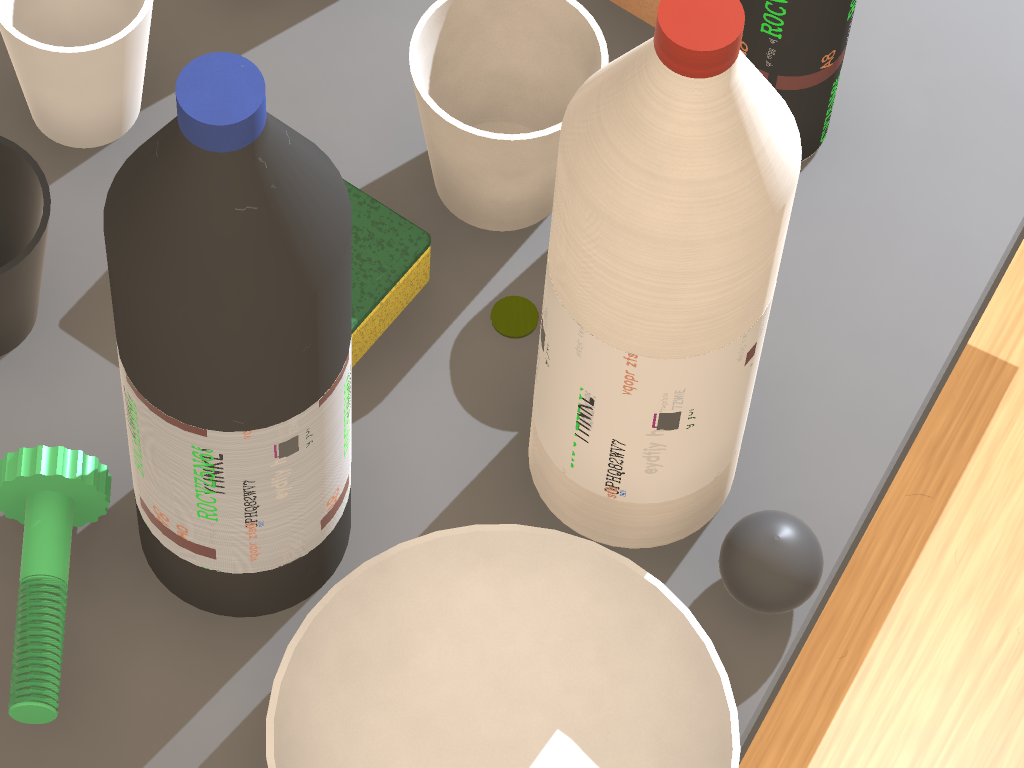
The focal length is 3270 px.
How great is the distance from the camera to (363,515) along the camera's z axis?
136.3 centimetres

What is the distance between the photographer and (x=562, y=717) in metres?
1.317

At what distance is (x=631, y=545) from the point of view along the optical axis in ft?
4.458

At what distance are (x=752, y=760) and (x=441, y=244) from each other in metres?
0.941

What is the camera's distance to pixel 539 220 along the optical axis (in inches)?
56.69

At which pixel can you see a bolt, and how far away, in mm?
(48, 519), 1318 mm

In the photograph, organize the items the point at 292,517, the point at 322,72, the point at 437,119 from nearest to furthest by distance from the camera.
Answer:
the point at 292,517
the point at 437,119
the point at 322,72

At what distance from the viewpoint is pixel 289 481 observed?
1248mm

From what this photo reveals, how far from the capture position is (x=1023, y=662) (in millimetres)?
2341

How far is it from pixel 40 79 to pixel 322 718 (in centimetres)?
30.9

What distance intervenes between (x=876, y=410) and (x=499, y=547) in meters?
0.189

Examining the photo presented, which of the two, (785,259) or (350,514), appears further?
(785,259)

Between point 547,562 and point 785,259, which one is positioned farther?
point 785,259

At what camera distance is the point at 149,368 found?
1184mm

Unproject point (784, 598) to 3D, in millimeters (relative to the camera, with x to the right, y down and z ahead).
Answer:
(110, 87, 1321)

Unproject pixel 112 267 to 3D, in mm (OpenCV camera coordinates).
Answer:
(-141, -41, 1154)

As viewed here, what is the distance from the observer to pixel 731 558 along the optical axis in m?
1.324

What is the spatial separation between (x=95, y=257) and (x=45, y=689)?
0.733ft
